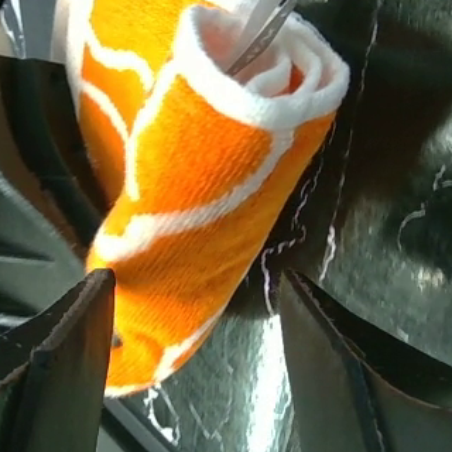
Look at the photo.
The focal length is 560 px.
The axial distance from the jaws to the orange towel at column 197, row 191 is 0.6 centimeters.
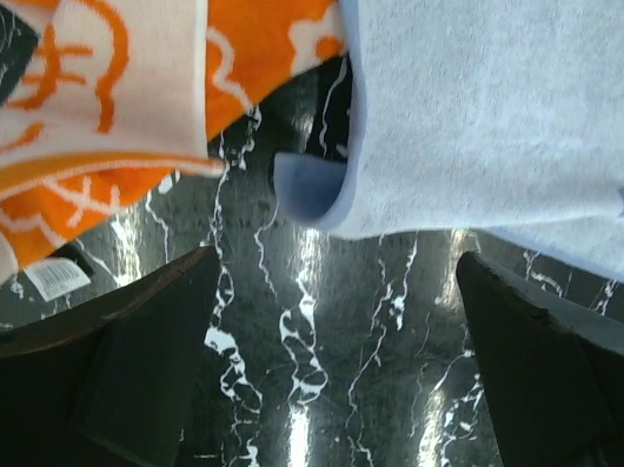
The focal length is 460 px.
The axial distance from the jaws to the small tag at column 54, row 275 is 5.5 centimeters.
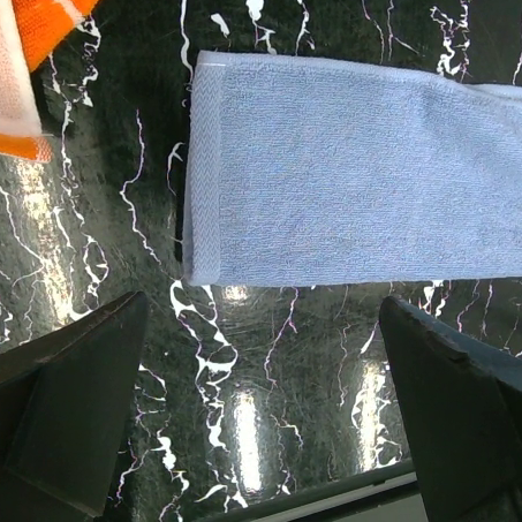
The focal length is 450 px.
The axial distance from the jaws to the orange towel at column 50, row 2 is 11.3 centimeters.
